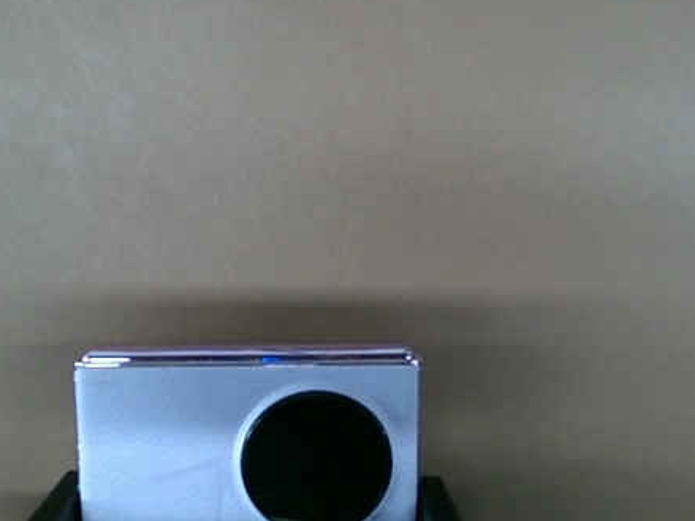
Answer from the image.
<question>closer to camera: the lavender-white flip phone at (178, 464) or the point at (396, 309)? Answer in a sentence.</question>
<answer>Of the point at (396, 309) and the lavender-white flip phone at (178, 464), the one nearer the lens is the lavender-white flip phone at (178, 464).</answer>
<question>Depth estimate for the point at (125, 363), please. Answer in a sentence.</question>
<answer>In camera coordinates, the point at (125, 363) has a depth of 0.123 m.</answer>
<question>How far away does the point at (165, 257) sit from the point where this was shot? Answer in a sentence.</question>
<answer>The distance from the camera to the point at (165, 257) is 0.162 m.</answer>
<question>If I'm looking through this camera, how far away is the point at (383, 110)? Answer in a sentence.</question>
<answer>The z-distance from the camera to the point at (383, 110) is 0.173 m.</answer>
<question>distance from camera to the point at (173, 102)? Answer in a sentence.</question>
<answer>Measured from the camera, the point at (173, 102) is 0.160 m away.</answer>
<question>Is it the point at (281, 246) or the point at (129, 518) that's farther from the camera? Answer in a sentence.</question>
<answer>Comparing how far the point at (281, 246) and the point at (129, 518) are from the camera, the farther is the point at (281, 246).</answer>
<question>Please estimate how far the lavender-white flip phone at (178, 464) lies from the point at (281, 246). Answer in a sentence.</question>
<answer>The estimated distance from the point at (281, 246) to the lavender-white flip phone at (178, 464) is 0.066 m.</answer>
